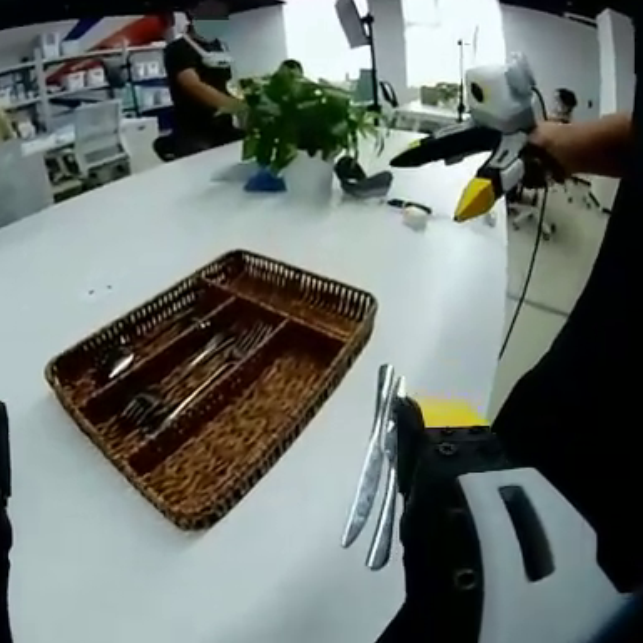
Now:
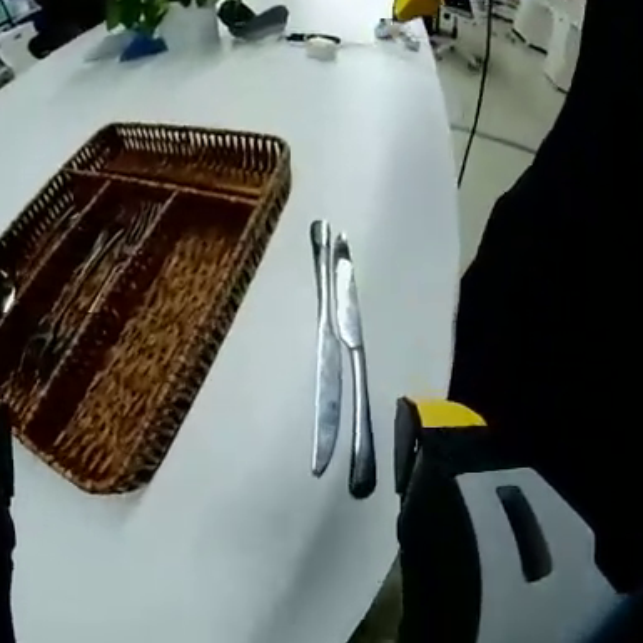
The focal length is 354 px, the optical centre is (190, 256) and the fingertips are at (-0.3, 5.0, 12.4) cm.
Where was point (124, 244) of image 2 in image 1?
[234, 349]
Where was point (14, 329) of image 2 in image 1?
[125, 386]
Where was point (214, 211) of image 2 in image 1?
[311, 340]
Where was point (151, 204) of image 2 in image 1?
[263, 324]
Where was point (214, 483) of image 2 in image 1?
[266, 537]
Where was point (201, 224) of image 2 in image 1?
[299, 348]
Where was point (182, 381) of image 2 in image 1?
[261, 458]
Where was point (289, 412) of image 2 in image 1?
[336, 497]
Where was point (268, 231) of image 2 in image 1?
[348, 364]
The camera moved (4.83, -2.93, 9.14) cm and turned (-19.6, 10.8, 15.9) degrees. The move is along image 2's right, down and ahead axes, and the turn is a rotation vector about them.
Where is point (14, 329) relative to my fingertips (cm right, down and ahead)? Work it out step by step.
In image 1: (125, 386)
Lens distortion: too large to triangulate
Depth ≈ 29.4 cm
Right of the camera ≈ -16.4 cm
Down from the camera ≈ 6.8 cm
From the fingertips = (right, down, depth) - fingertips = (-16.4, 6.8, 29.4) - (-0.3, 5.0, 12.4) = (-16.1, 1.8, 17.0) cm
Between the fingers? no
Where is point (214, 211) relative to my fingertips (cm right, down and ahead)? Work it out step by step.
In image 1: (311, 340)
Lens distortion: too large to triangulate
Depth ≈ 32.5 cm
Right of the camera = (x - centre x) × depth / focal length = (214 - 190) × 32.5 / 354 = 2.2 cm
Down from the camera = (y - centre y) × depth / focal length = (211 - 256) × 32.5 / 354 = -4.1 cm
From the fingertips = (right, down, depth) - fingertips = (2.2, -4.1, 32.5) - (-0.3, 5.0, 12.4) = (2.5, -9.1, 20.1) cm
Between the fingers? no
